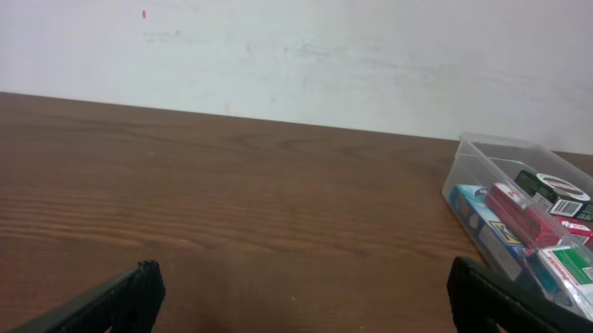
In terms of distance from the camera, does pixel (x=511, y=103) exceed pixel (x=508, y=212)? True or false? true
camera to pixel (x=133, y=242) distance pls ~30.4cm
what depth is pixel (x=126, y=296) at ~7.7cm
